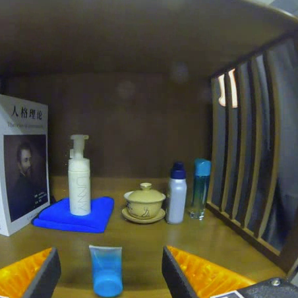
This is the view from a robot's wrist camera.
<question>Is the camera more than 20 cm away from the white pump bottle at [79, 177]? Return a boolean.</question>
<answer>true</answer>
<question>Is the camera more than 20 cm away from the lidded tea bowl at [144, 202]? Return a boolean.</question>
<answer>true</answer>
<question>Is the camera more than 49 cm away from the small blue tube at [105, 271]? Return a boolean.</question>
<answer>false</answer>
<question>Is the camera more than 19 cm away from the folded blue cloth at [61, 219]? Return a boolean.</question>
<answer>true</answer>
